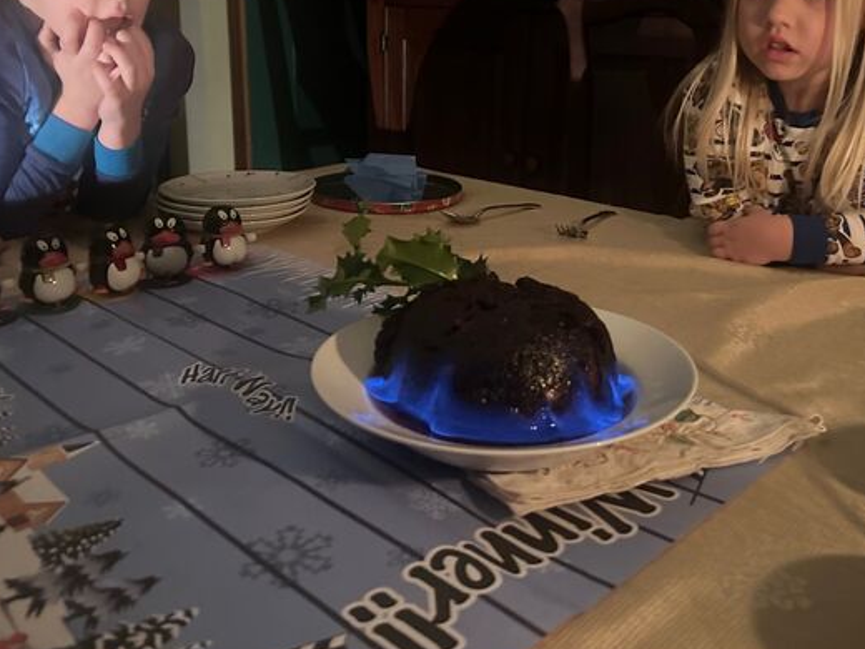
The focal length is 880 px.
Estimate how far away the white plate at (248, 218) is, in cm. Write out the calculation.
Edges: (171, 210), (309, 202)
Real size ≈ 17.4 cm
Apparent size = √((309 − 171)² + (210 − 202)²) = 138 px
Distance from the camera = focal length × real size / apparent size = 880 × 17.4 / 138 = 111.0 cm
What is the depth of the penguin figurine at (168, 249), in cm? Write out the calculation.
Edges: (168, 214), (168, 284)
Real size ≈ 7.4 cm
Apparent size = 284 − 214 = 70 px
Distance from the camera = focal length × real size / apparent size = 880 × 7.4 / 70 = 93.0 cm
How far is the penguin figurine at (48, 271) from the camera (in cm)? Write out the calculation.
Edges: (49, 234), (49, 308)
Real size ≈ 7.0 cm
Apparent size = 308 − 234 = 74 px
Distance from the camera = focal length × real size / apparent size = 880 × 7.0 / 74 = 83.2 cm
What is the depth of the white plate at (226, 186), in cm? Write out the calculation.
Edges: (158, 192), (314, 183)
Real size ≈ 21.3 cm
Apparent size = √((314 − 158)² + (192 − 183)²) = 156 px
Distance from the camera = focal length × real size / apparent size = 880 × 21.3 / 156 = 120.2 cm
